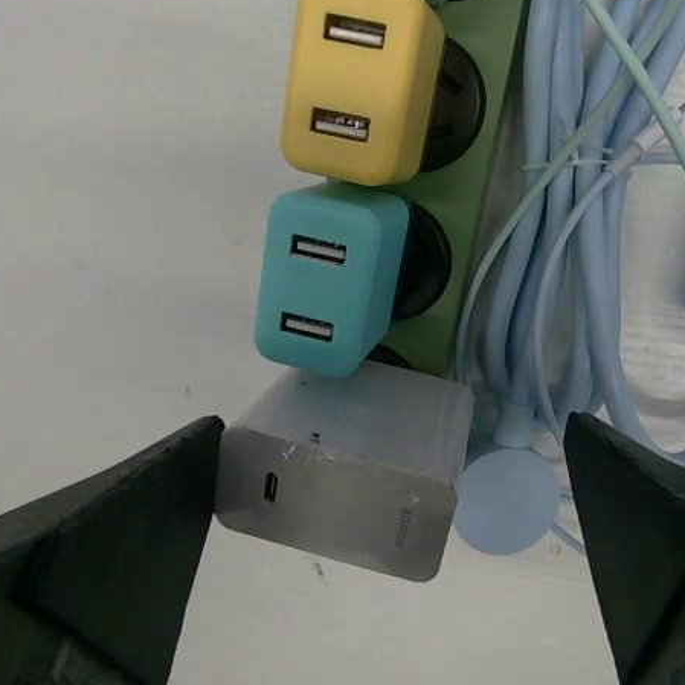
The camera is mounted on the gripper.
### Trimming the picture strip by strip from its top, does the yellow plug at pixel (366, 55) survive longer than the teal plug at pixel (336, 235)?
No.

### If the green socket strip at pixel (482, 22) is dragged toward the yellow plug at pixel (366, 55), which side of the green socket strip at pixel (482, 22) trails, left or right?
Right.

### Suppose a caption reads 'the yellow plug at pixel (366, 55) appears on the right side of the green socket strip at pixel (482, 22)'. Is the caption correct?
No.

